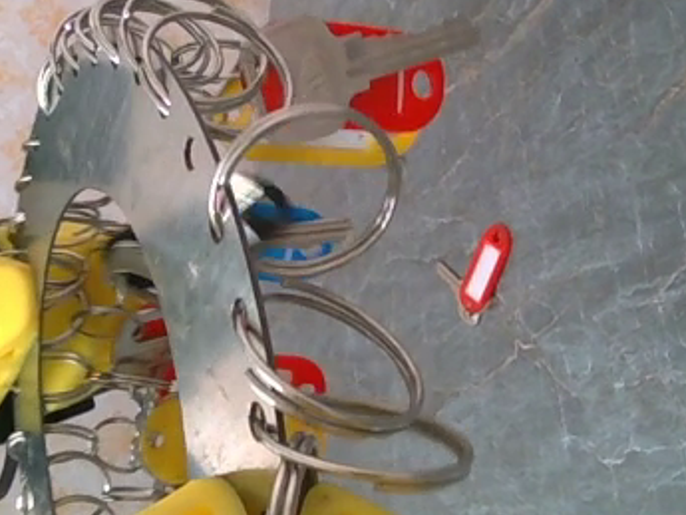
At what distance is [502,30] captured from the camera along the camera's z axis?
428 mm

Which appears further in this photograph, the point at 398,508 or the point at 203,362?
the point at 398,508

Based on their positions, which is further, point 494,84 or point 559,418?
point 494,84

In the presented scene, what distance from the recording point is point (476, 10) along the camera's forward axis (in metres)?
0.452

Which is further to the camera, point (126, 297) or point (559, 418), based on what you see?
point (559, 418)

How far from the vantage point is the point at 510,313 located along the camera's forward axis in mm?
395

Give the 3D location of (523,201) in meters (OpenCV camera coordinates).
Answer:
(0.089, -0.028, 0.395)

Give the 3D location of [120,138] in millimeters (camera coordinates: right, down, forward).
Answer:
(-34, -18, 115)

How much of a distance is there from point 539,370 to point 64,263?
0.252 meters

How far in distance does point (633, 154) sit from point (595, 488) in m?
0.140

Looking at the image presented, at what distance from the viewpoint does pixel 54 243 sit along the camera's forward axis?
0.170 meters

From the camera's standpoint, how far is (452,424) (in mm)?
430

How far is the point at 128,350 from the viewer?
198 millimetres

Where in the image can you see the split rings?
(315, 191)

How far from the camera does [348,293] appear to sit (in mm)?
562

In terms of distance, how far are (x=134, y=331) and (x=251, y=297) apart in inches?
4.55

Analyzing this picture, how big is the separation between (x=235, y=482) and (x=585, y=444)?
27.8cm

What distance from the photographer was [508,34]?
0.422 m
